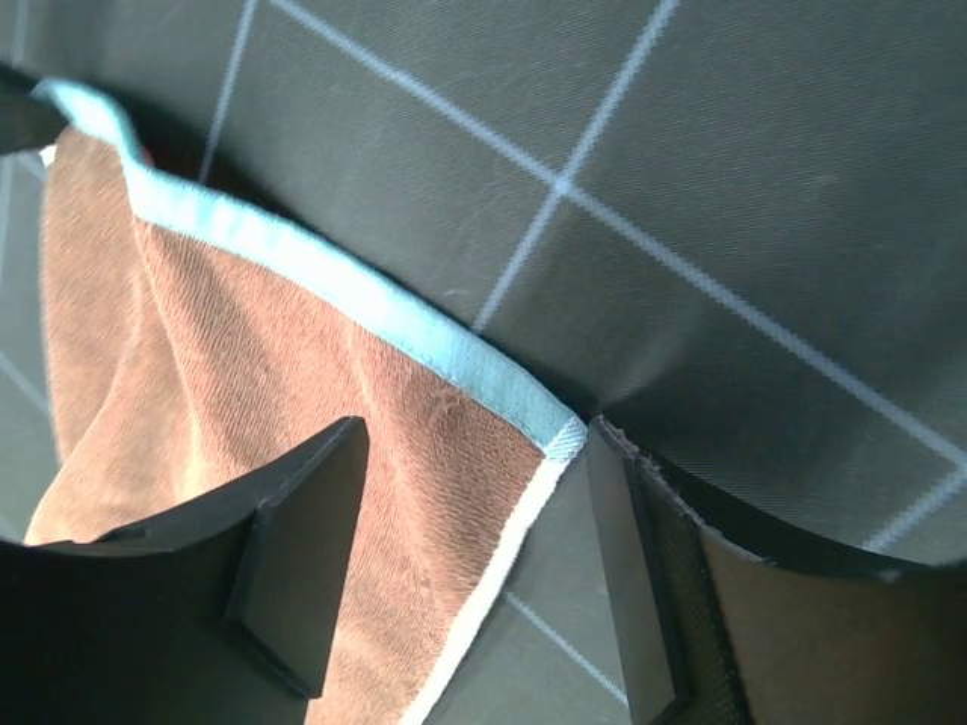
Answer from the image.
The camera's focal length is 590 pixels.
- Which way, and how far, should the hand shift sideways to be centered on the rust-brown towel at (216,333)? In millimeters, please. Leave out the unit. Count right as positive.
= -82
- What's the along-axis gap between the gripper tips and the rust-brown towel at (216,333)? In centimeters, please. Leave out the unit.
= 4.4
